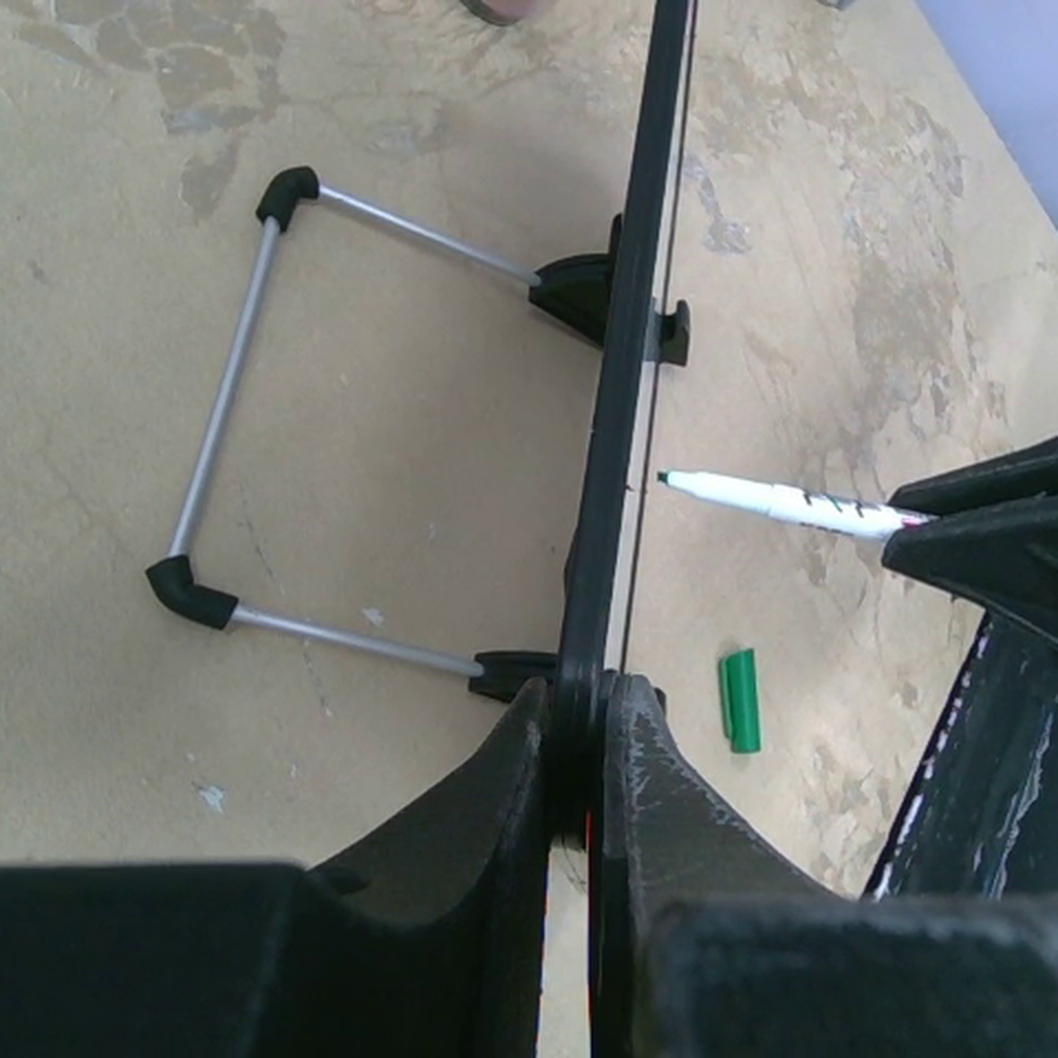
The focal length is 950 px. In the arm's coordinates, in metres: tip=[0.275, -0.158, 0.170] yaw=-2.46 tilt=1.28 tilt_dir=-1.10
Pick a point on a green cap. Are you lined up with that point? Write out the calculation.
Green cap: pixel (741, 662)
Spot straight below the gripper: (284, 792)
Gap right in the picture: about 0.173 m
Gap up in the picture: about 0.064 m
Picture right, in the arm's axes = (cos(yaw), sin(yaw)) = (cos(-2.46), sin(-2.46)) = (-0.777, -0.630)
Picture up, in the arm's axes = (-sin(yaw), cos(yaw)) = (0.630, -0.777)
Move = gap right * picture right + gap up * picture up = 0.173 * (-0.777, -0.630) + 0.064 * (0.630, -0.777) = (-0.094, -0.159) m
Goal = tip + move = (0.275, -0.158) + (-0.094, -0.159) = (0.181, -0.317) m
Length of the move = sqrt((-0.094)^2 + (-0.159)^2) = 0.185 m
Lined up (within 0.02 m)? 0.185 >= 0.02, so no
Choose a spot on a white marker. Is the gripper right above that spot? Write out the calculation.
White marker: pixel (787, 505)
Spot straight below the gripper: (284, 792)
Gap right in the picture: about 0.094 m
Gap up in the picture: about 0.074 m
Picture right, in the arm's axes = (cos(yaw), sin(yaw)) = (cos(-2.46), sin(-2.46)) = (-0.777, -0.630)
Picture up, in the arm's axes = (-sin(yaw), cos(yaw)) = (0.630, -0.777)
Move = gap right * picture right + gap up * picture up = 0.094 * (-0.777, -0.630) + 0.074 * (0.630, -0.777) = (-0.026, -0.117) m
Goal = tip + move = (0.275, -0.158) + (-0.026, -0.117) = (0.249, -0.275) m
Length of the move = sqrt((-0.026)^2 + (-0.117)^2) = 0.120 m
Lined up (within 0.02 m)? 0.120 >= 0.02, so no
